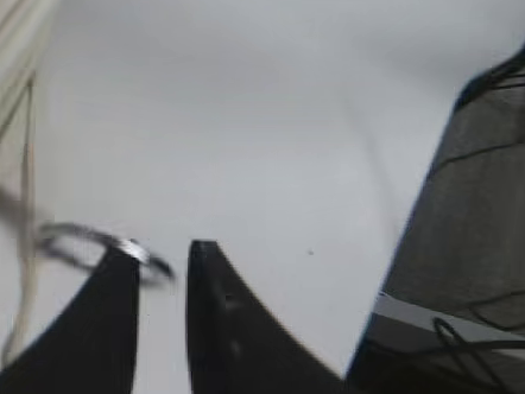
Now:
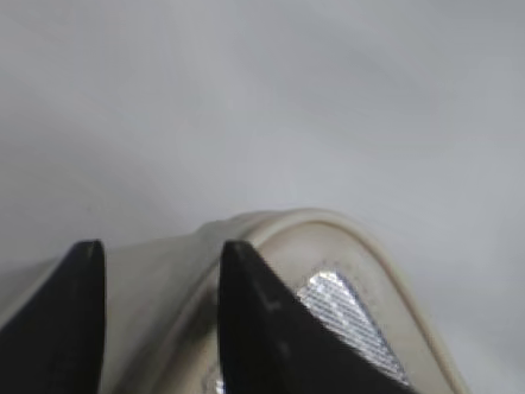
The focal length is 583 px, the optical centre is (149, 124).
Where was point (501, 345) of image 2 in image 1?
[388, 47]
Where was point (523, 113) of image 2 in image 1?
out of view
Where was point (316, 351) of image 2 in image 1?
on the gripper
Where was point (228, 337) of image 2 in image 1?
on the gripper
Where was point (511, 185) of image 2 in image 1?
out of view
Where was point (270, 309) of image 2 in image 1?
on the gripper
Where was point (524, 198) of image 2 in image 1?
out of view
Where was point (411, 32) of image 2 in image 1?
out of view
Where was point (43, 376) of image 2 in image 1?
on the gripper
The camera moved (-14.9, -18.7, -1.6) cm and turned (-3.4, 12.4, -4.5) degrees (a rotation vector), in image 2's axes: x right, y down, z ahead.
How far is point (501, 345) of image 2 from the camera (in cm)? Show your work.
Match in image 1: (388, 47)
Lens distortion: small
Without the rotation = (388, 47) rotated by (3.4, -12.4, 4.5) degrees = (258, 31)
Parallax in y = 31 − 345 = -314 px
Pixels from centre = 31 − 124 = -93 px
Depth = (focal length × move down − pixels from centre × move ahead) ÷ parallax = (583 × (-18.7) − (-93) × (-1.6)) ÷ (-314) = (-10902.1 − 148.8) ÷ (-314) = -11050.9 ÷ (-314) = 35.2 cm
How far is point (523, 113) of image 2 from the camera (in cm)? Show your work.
Match in image 1: out of view, so can't triangulate
Depth ≈ 41.8 cm
